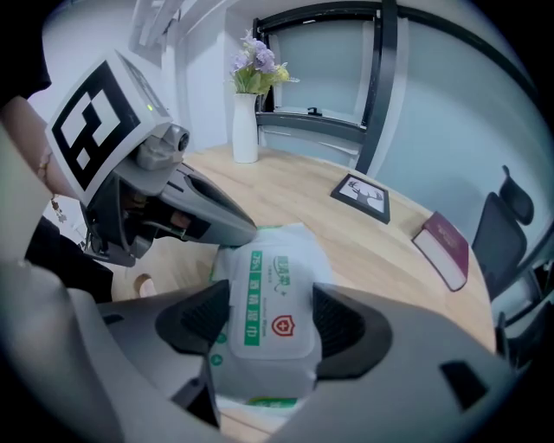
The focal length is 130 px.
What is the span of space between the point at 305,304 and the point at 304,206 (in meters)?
0.213

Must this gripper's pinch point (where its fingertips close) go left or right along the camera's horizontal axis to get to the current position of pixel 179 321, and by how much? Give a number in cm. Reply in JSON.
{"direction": "left", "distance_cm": 3.0}

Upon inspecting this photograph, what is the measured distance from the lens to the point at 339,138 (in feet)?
2.279

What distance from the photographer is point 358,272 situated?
0.534 feet

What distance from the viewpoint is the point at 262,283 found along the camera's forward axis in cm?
9.7

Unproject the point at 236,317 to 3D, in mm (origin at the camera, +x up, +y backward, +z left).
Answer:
(-70, -80, 24)

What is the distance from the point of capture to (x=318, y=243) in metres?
0.202

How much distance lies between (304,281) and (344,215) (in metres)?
0.212

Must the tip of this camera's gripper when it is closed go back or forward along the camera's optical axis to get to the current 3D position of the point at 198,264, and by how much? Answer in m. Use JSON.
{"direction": "forward", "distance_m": 0.060}

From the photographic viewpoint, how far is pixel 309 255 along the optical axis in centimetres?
11.3

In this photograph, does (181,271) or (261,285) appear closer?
(261,285)

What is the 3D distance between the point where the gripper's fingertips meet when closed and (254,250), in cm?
2.8

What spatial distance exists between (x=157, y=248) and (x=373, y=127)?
37.51 inches

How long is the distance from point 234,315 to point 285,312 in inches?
1.46

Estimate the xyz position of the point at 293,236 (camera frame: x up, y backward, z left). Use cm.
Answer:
(-1.6, -12.6, -2.2)

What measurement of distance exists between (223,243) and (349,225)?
0.761ft

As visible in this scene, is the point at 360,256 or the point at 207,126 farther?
the point at 207,126

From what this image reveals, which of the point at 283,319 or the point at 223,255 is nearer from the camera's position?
the point at 283,319

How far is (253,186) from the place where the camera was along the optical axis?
1.081 feet

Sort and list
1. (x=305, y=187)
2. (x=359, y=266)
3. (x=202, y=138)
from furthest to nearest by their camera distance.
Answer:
(x=202, y=138)
(x=305, y=187)
(x=359, y=266)

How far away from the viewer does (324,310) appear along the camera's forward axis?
6.9 cm

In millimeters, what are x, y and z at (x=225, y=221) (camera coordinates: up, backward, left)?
(-1, -107, 38)

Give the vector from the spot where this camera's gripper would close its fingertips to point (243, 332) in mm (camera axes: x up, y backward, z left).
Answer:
(-24, 34, 11)

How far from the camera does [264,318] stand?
0.079 meters

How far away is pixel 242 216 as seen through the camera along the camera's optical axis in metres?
0.143

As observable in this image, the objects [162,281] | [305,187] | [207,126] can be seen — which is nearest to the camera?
[162,281]

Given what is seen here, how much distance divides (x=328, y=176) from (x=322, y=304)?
1.374 feet
